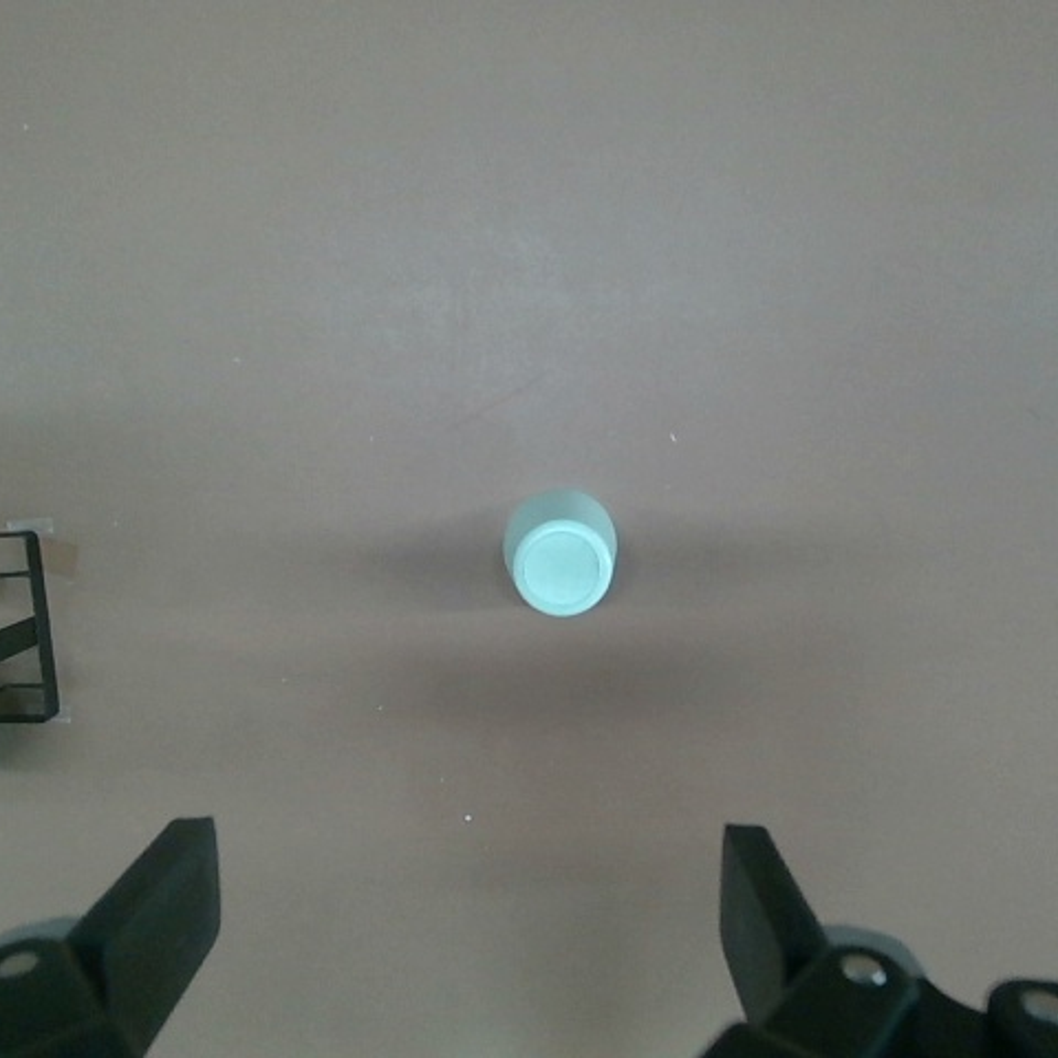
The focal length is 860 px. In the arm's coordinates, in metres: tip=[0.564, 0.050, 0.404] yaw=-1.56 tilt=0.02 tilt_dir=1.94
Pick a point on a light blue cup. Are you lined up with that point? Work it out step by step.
Light blue cup: pixel (560, 538)
Where the gripper would land: (521, 566)
Offset right in the image ~ 0.023 m
Offset up in the image ~ 0.017 m
Image right, in the arm's axes = (cos(yaw), sin(yaw)) = (cos(-1.56), sin(-1.56)) = (0.011, -1.000)
Image up, in the arm's axes = (-sin(yaw), cos(yaw)) = (1.000, 0.011)
Move = offset right * image right + offset up * image up = 0.023 * (0.011, -1.000) + 0.017 * (1.000, 0.011) = (0.017, -0.023) m
Goal = tip + move = (0.564, 0.050) + (0.017, -0.023) = (0.581, 0.027) m
Length of the move = sqrt(0.017**2 + (-0.023)**2) = 0.029 m
Lined up (within 0.02 m)? 0.029 >= 0.02, so no
